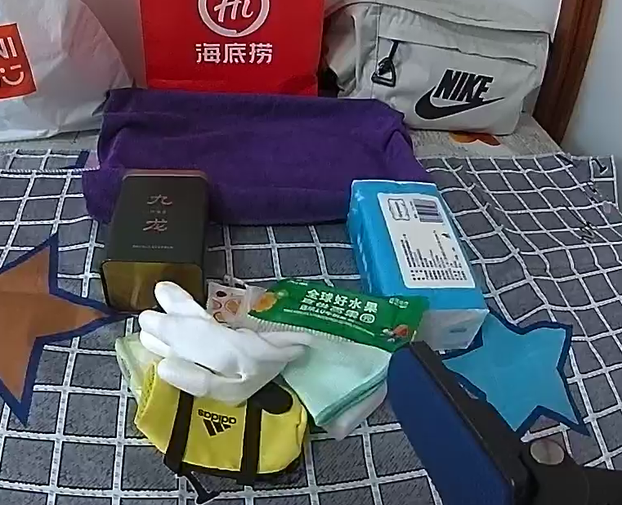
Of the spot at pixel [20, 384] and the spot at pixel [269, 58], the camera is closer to the spot at pixel [20, 384].
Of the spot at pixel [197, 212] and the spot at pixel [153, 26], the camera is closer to the spot at pixel [197, 212].
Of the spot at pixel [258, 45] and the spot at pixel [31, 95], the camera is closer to the spot at pixel [31, 95].
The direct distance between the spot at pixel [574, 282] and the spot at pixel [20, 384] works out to 540 millimeters.
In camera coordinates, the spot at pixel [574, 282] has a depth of 503 millimeters.
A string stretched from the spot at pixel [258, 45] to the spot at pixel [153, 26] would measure 134 millimeters.
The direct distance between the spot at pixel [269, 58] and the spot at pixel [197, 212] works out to 293 millimeters.
